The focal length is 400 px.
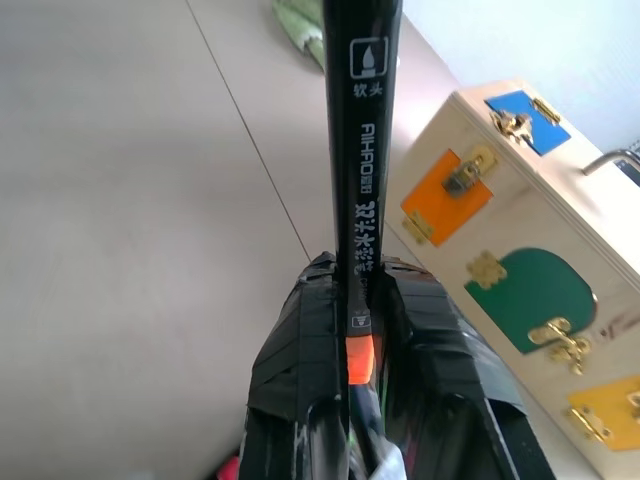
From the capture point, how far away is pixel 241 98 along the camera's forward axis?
0.384 meters

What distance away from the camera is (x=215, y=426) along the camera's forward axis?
220mm

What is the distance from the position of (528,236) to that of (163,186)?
265 mm

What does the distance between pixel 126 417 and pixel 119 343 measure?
41 millimetres

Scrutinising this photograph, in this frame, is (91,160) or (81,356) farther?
(91,160)

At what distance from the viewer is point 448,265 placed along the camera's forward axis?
1.089ft

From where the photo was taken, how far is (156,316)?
9.43 inches

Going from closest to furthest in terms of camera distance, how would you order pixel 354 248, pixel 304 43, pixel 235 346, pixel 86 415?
pixel 354 248
pixel 86 415
pixel 235 346
pixel 304 43

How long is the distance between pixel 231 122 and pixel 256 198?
0.287ft

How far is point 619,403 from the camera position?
27.1 cm

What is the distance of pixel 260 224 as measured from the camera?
0.310m

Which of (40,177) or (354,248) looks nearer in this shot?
(354,248)

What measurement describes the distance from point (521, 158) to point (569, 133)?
9.3 cm

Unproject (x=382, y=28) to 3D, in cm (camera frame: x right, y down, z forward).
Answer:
(0.9, -3.0, 5.6)

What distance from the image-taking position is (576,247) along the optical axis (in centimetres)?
25.5

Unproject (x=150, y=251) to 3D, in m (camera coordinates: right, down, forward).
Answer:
(-0.110, 0.007, 0.261)

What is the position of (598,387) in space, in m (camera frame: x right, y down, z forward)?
(0.200, 0.104, 0.277)

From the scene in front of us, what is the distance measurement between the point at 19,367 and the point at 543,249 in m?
0.321

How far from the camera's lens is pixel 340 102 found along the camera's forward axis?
0.062 meters

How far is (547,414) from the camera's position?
0.317m

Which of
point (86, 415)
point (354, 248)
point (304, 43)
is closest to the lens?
point (354, 248)

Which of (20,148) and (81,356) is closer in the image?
(81,356)

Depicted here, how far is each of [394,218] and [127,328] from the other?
0.233 m
